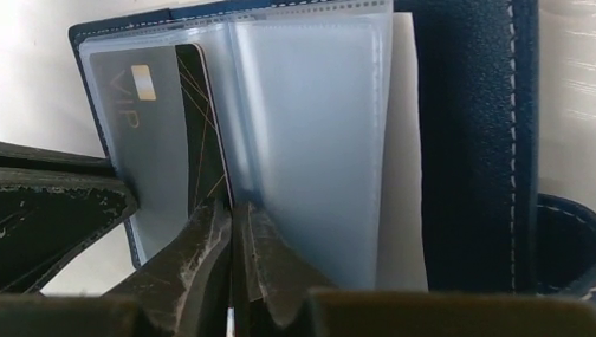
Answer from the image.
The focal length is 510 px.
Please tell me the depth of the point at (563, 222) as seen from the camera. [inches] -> About 4.1in.
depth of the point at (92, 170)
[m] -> 0.178m from the camera.
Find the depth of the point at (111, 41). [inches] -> 6.4in.
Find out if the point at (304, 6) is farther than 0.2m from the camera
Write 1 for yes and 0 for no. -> 0
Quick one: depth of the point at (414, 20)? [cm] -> 10.3cm or so.
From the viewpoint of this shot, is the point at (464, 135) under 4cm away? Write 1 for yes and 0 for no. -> 0
